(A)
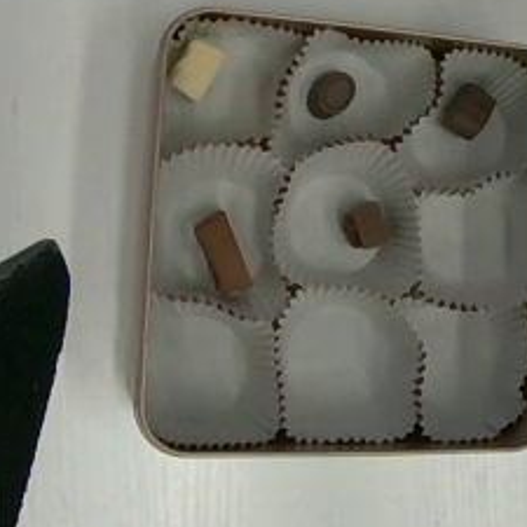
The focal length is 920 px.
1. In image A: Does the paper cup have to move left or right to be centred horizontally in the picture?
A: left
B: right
A: left
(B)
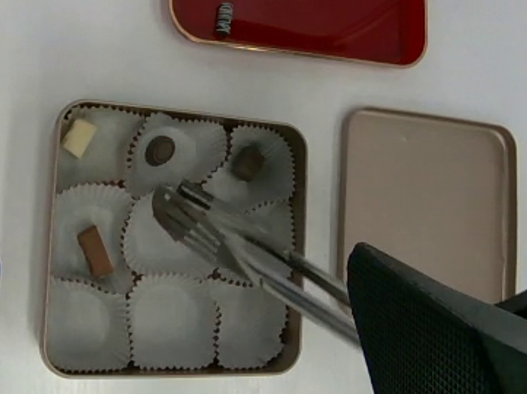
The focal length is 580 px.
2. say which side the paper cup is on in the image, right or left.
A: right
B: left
B: left
